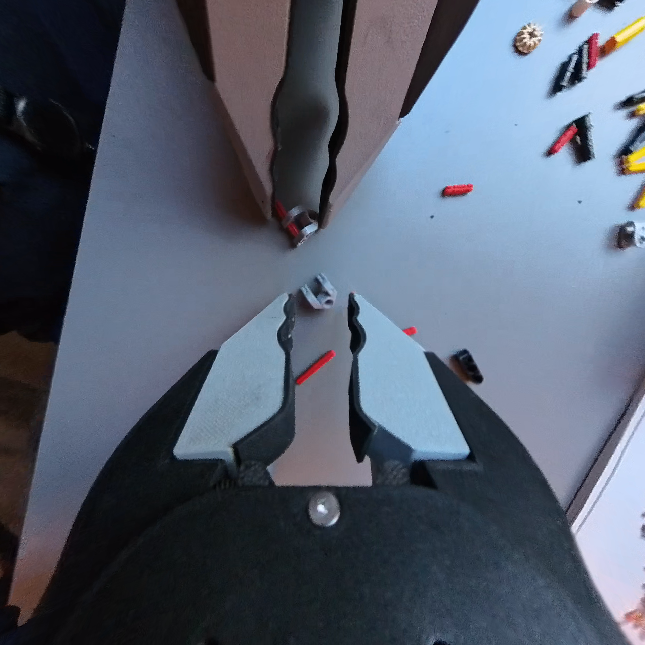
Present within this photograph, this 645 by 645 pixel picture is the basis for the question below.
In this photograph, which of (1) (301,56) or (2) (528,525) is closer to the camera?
(2) (528,525)

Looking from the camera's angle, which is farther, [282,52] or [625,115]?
[625,115]

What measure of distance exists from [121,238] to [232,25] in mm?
128

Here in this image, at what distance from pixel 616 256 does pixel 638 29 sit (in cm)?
11.4

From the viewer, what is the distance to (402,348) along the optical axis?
96mm

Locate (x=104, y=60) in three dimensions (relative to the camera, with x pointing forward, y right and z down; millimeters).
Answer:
(171, -138, -165)

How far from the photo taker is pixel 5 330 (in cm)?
28.0

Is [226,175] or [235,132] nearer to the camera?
[235,132]

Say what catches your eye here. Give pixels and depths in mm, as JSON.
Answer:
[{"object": "pale grey table", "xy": [488, 279], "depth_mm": 167}]

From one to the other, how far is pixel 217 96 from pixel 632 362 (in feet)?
0.90

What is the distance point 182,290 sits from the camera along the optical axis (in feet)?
0.55

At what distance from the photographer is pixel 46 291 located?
21.5cm

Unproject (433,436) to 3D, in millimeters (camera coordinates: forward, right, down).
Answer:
(67, 27, 28)

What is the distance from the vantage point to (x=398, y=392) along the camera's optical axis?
0.08m

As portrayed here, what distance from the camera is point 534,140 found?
0.15 m

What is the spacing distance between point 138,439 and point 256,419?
0.091ft

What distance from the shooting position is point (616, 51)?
0.15 m

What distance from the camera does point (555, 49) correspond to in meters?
0.15
